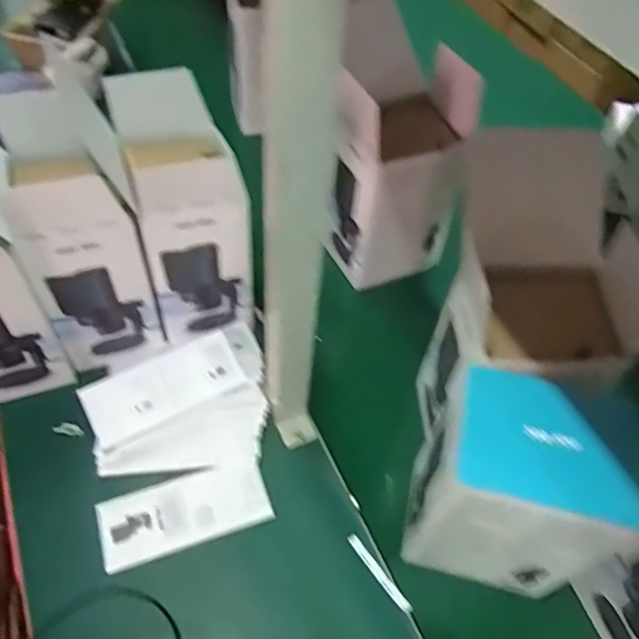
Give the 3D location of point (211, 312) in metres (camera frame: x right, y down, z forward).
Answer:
(-0.139, -0.009, 0.735)

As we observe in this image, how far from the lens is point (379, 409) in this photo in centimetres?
94.1

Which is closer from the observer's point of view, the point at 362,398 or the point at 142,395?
the point at 142,395

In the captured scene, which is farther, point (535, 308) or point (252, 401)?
point (252, 401)

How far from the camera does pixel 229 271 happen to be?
0.686m

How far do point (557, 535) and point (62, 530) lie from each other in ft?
1.649

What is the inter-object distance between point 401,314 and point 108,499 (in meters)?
0.497

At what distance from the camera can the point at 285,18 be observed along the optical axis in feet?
1.158

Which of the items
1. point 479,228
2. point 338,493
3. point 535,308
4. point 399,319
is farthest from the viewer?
point 399,319

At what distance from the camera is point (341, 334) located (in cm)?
92.0

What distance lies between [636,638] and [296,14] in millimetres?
609

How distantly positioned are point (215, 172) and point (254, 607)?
17.52 inches

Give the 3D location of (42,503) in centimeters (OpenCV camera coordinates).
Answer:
(-31.2, 20.7, 64.5)

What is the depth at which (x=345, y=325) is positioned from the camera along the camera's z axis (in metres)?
0.915

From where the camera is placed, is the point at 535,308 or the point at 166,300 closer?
the point at 535,308

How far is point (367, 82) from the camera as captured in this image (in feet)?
2.684

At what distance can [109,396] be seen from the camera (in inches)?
25.92

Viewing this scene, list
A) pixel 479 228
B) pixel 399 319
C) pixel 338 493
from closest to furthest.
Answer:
1. pixel 338 493
2. pixel 479 228
3. pixel 399 319

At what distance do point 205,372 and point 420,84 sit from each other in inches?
20.14

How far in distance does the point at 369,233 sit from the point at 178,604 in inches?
19.81

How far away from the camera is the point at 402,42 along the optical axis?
31.17 inches

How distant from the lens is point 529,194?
2.301 ft

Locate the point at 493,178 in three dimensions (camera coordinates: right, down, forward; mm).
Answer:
(211, -171, 694)
